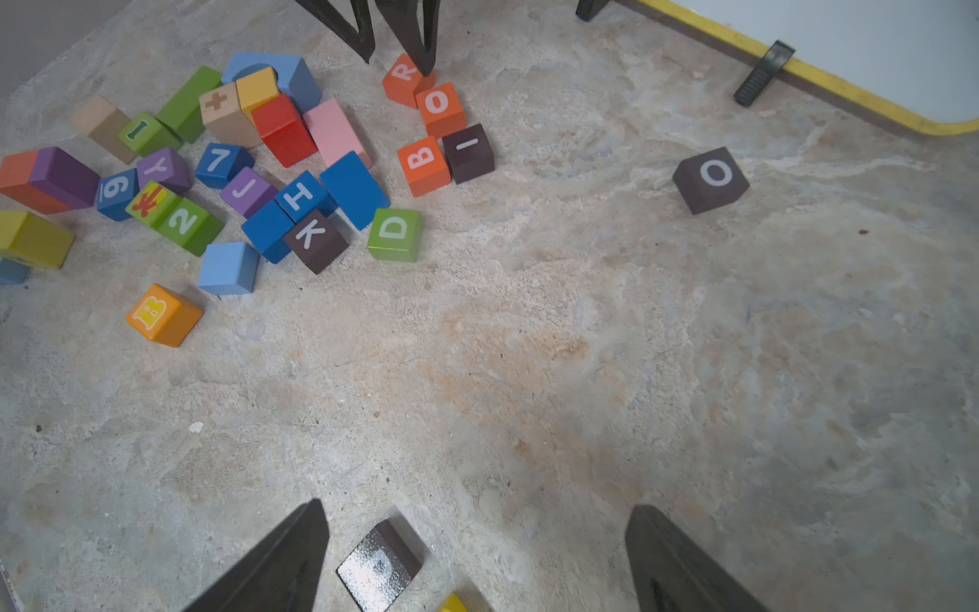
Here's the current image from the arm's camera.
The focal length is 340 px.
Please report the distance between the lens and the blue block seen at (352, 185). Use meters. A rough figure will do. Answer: Around 0.24 meters
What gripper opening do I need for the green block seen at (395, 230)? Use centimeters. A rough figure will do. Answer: Around 3 centimeters
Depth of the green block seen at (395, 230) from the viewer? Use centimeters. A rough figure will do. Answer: Around 23 centimeters
